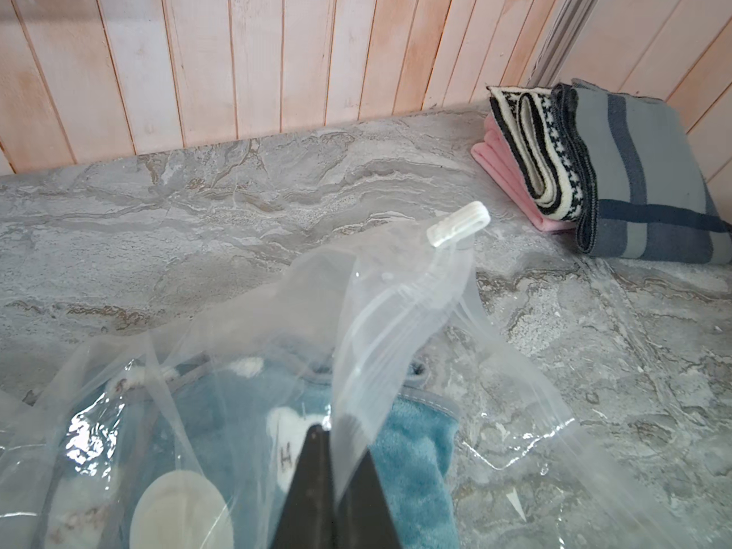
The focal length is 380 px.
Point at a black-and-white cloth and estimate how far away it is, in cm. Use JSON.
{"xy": [536, 154], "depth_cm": 46.5}
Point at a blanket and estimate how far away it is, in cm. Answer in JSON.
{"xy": [413, 461], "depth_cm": 25.9}
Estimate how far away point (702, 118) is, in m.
0.59
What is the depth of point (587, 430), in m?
0.33
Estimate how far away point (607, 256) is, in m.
0.48
